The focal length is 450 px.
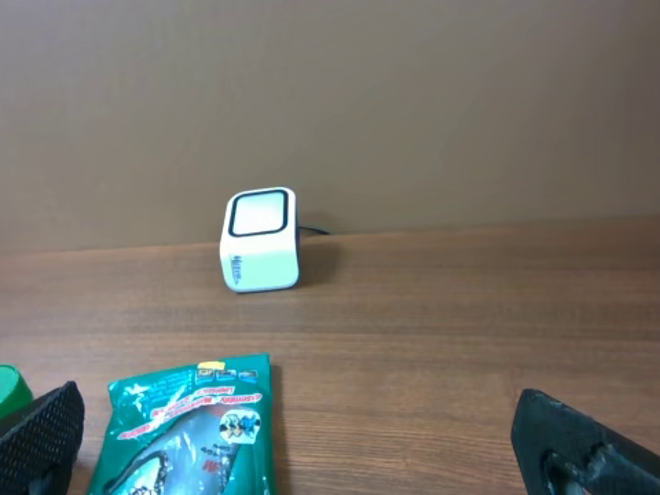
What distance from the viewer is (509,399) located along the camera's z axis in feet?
1.096

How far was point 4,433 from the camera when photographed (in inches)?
2.66

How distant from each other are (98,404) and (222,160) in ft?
1.173

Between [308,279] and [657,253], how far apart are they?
0.375 metres

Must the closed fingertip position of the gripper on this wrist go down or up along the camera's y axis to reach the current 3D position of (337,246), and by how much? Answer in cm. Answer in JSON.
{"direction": "up", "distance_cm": 3.6}

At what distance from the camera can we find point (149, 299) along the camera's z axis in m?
0.538

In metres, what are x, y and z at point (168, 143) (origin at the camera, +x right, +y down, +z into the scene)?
(-0.228, -0.147, 0.613)

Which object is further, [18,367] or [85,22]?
[85,22]

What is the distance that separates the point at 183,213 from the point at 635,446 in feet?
2.143

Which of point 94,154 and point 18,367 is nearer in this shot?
point 18,367

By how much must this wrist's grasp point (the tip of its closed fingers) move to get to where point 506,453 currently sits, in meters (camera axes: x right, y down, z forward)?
(0.120, 0.097, 0.199)

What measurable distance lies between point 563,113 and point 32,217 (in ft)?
2.591

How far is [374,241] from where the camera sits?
605 millimetres

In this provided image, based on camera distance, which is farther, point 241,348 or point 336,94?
point 336,94

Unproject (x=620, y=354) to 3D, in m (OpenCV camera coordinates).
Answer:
(0.227, 0.083, 0.364)

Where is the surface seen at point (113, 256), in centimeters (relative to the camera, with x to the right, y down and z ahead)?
(-34.1, 1.4, 67.8)

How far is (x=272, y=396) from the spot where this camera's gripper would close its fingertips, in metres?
0.284

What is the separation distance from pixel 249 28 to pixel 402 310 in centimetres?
37.8

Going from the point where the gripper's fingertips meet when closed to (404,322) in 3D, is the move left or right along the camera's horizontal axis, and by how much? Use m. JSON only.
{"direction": "right", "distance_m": 0.078}

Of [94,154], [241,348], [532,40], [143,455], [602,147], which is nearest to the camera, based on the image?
[143,455]

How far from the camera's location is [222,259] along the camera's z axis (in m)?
0.505

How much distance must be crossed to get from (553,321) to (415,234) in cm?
23.3

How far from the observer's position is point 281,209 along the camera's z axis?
21.28 inches

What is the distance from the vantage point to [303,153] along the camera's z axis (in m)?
0.597

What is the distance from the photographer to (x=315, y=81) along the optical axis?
0.552 metres

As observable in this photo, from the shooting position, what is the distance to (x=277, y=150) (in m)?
0.599

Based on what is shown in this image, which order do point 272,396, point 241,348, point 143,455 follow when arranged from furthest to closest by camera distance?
point 241,348 → point 272,396 → point 143,455
